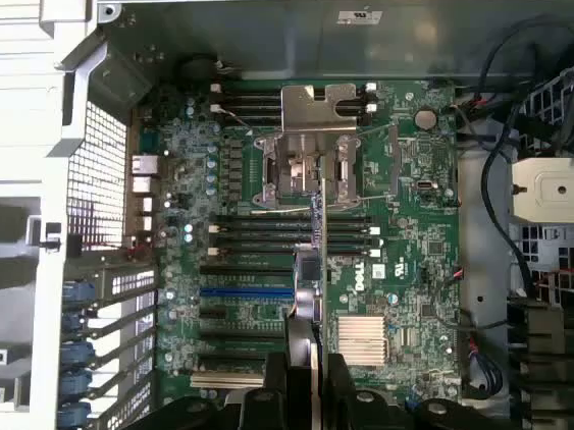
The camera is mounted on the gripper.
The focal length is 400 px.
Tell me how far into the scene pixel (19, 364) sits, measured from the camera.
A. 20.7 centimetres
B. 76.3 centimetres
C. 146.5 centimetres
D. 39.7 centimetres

D. 39.7 centimetres

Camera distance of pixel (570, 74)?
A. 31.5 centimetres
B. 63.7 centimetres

A. 31.5 centimetres

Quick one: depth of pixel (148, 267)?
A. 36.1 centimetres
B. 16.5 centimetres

A. 36.1 centimetres

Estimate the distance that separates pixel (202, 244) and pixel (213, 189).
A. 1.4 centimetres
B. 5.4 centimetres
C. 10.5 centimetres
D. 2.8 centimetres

B. 5.4 centimetres

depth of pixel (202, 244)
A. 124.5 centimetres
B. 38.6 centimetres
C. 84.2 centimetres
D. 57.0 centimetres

B. 38.6 centimetres

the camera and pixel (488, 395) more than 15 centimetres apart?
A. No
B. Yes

B. Yes

